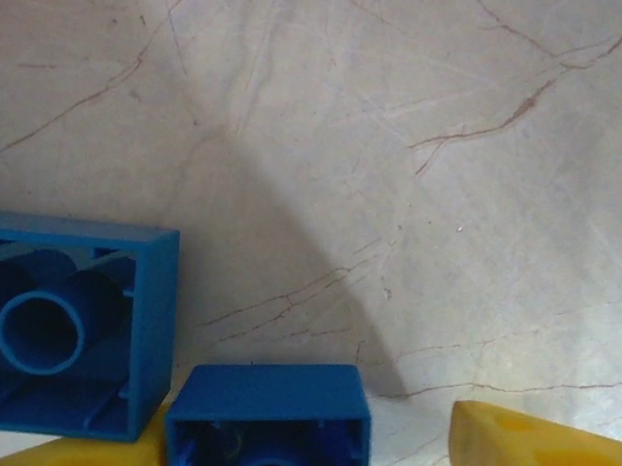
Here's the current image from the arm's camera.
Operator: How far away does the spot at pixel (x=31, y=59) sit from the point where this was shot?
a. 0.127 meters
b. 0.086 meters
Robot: b. 0.086 meters
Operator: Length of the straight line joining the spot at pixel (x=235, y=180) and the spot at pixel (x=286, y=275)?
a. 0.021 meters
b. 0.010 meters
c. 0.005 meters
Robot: a. 0.021 meters
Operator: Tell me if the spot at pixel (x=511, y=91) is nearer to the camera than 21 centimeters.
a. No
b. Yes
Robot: b. Yes
